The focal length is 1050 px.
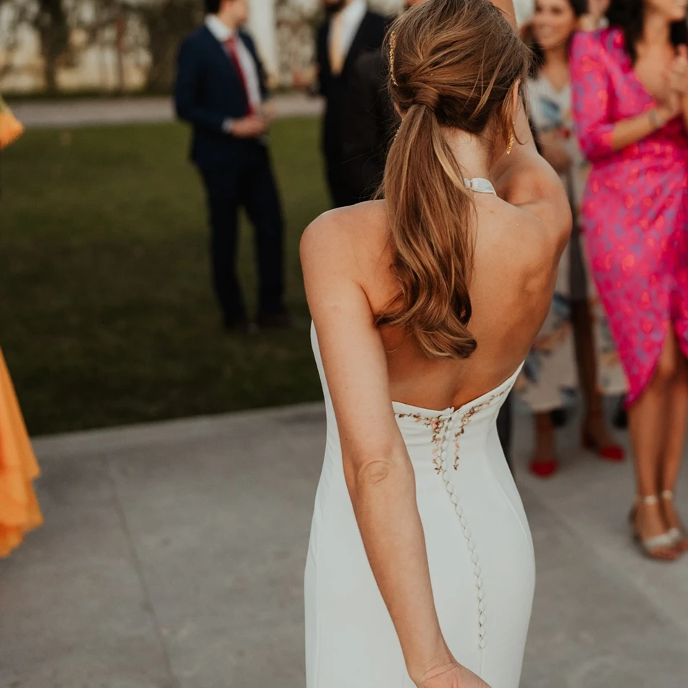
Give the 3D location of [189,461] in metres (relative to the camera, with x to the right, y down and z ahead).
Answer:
(-0.67, 0.51, 4.59)

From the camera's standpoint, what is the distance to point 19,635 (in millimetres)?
3277

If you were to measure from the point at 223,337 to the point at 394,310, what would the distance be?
530cm

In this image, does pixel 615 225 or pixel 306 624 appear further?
pixel 615 225

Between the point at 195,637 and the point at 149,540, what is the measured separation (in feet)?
2.31

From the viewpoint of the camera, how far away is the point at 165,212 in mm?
11256

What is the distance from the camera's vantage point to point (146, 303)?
7563mm

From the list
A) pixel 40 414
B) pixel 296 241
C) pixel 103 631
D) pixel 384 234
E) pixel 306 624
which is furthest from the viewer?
pixel 296 241

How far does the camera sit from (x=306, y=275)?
5.01 ft

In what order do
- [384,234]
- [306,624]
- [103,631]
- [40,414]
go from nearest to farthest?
1. [384,234]
2. [306,624]
3. [103,631]
4. [40,414]

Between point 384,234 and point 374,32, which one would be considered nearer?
point 384,234

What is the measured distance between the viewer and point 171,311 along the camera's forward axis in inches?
289

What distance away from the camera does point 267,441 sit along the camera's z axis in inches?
189

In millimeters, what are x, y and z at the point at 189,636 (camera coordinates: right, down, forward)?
(-480, 908, 3263)

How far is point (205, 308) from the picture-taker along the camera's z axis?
7.43 metres

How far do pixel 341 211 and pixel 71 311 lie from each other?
6.11 meters

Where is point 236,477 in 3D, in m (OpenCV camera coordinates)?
(-0.45, 0.56, 4.43)

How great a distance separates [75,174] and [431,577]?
1285cm

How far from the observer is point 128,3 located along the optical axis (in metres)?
23.7

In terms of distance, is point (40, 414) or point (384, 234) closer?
point (384, 234)

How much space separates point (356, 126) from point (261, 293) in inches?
121

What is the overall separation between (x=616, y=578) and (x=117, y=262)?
20.3 feet

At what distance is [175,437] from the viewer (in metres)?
4.84
